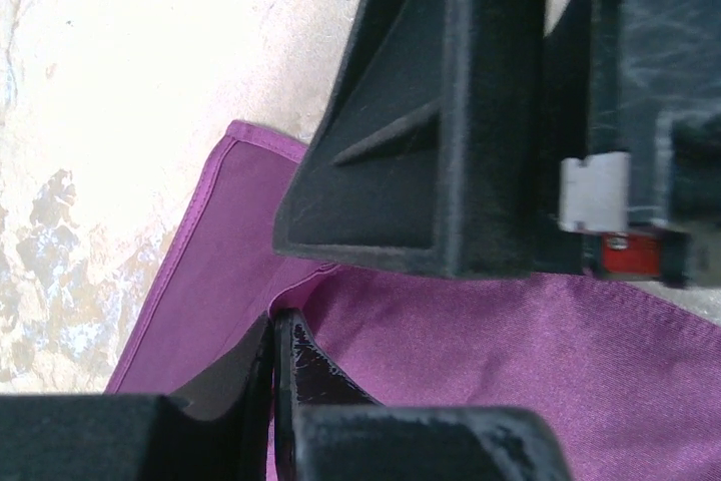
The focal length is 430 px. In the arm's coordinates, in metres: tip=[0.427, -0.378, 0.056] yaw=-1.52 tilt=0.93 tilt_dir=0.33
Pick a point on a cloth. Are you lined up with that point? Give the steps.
Cloth: pixel (574, 348)
Spot straight below the gripper: (316, 307)
Error right in the image ~ 0.096 m
Error up in the image ~ -0.012 m
Image right, in the arm's axes = (cos(yaw), sin(yaw)) = (cos(-1.52), sin(-1.52)) = (0.051, -0.999)
Image up, in the arm's axes = (-sin(yaw), cos(yaw)) = (0.999, 0.051)
Move = error right * image right + error up * image up = 0.096 * (0.051, -0.999) + (-0.012) * (0.999, 0.051) = (-0.007, -0.097) m
Goal = tip + move = (0.427, -0.378) + (-0.007, -0.097) = (0.420, -0.475) m
Length of the move = sqrt((-0.007)**2 + (-0.097)**2) = 0.097 m
Lined up (within 0.02 m)? 0.097 >= 0.02, so no
